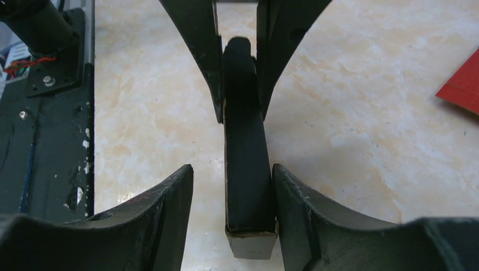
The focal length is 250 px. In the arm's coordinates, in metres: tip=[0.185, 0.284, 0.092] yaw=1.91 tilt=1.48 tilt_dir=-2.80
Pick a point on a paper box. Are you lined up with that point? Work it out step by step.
Paper box: pixel (247, 186)
Where the gripper would land if lowered straight down: (233, 170)
Error right in the picture ~ 0.009 m
Error up in the picture ~ -0.018 m
Picture right, in the arm's axes = (cos(yaw), sin(yaw)) = (cos(1.91), sin(1.91)) = (-0.333, 0.943)
Picture up, in the arm's axes = (-sin(yaw), cos(yaw)) = (-0.943, -0.333)
Move = error right * picture right + error up * picture up = 0.009 * (-0.333, 0.943) + (-0.018) * (-0.943, -0.333) = (0.014, 0.014) m
New position = tip + move = (0.185, 0.284) + (0.014, 0.014) = (0.199, 0.298) m
Distance to move = sqrt(0.014**2 + 0.014**2) = 0.01980 m
Lined up (within 0.02 m)? 0.01980 < 0.02, so yes
